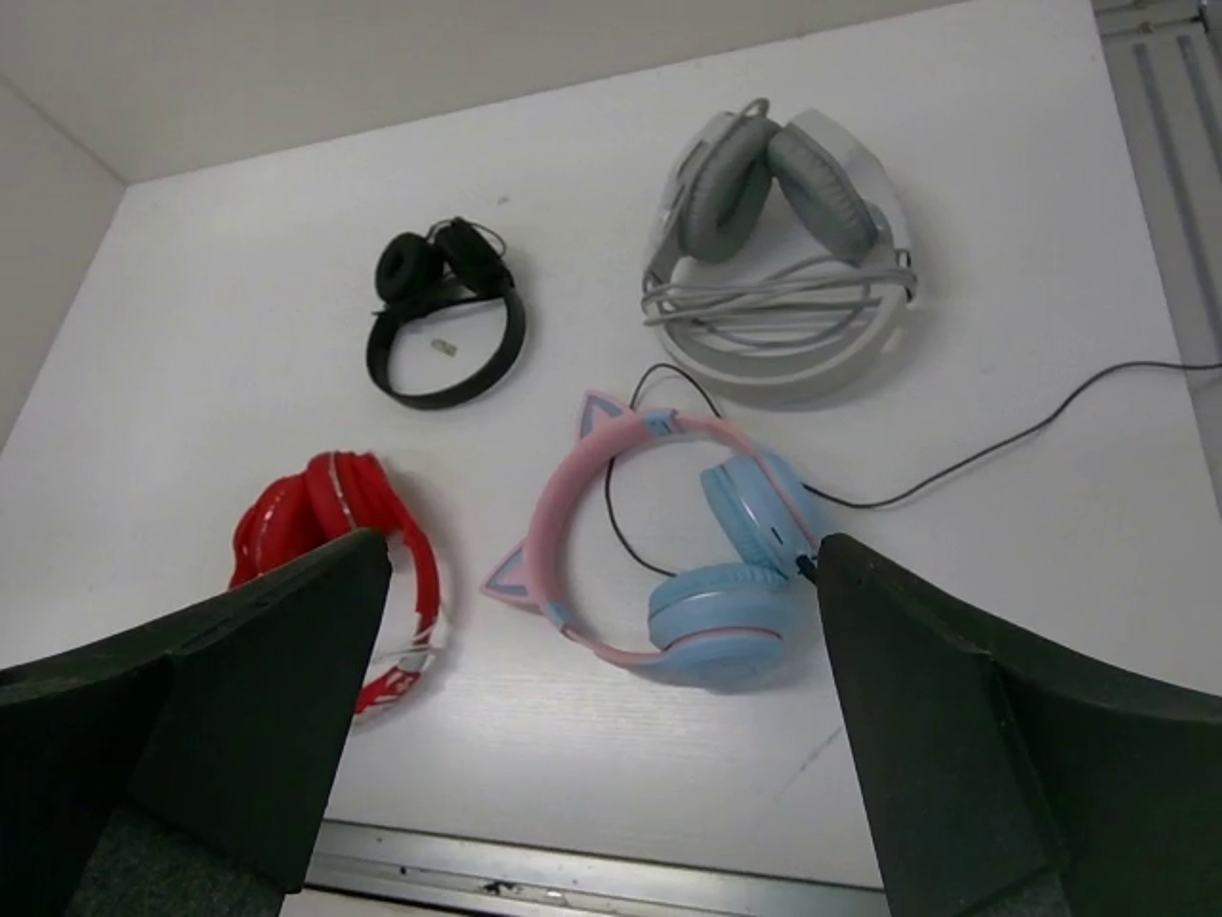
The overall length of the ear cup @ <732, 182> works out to 0.106 m.
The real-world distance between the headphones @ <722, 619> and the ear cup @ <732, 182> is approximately 0.321 m.
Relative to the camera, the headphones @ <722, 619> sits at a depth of 0.418 m.
